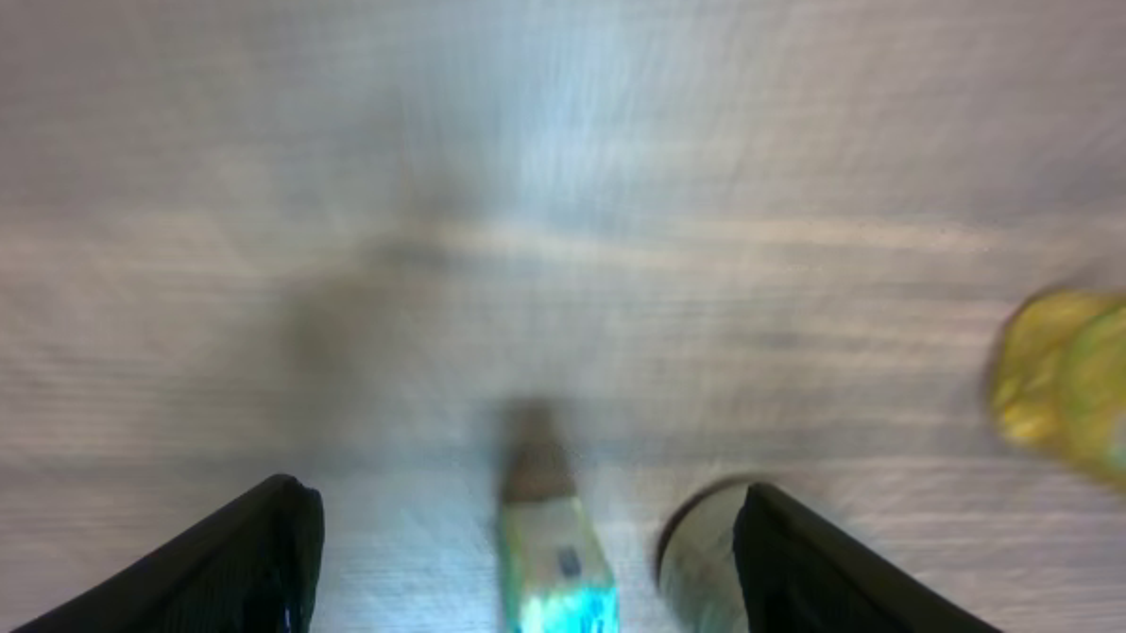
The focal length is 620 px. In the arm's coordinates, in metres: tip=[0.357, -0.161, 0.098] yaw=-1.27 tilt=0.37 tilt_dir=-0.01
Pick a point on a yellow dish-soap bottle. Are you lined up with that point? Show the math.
Yellow dish-soap bottle: pixel (1060, 367)
Where the gripper would land: (482, 362)
Offset right in the image ≈ 0.187 m
Offset up in the image ≈ 0.002 m
Image right, in the arm's axes = (cos(yaw), sin(yaw)) = (cos(-1.27), sin(-1.27)) = (0.296, -0.955)
Image up, in the arm's axes = (-sin(yaw), cos(yaw)) = (0.955, 0.296)
Move = offset right * image right + offset up * image up = 0.187 * (0.296, -0.955) + 0.002 * (0.955, 0.296) = (0.057, -0.178) m
New position = tip + move = (0.357, -0.161) + (0.057, -0.178) = (0.414, -0.339) m
Distance to move = sqrt(0.057^2 + (-0.178)^2) = 0.187 m
Lined up (within 0.02 m)? 0.187 >= 0.02, so no
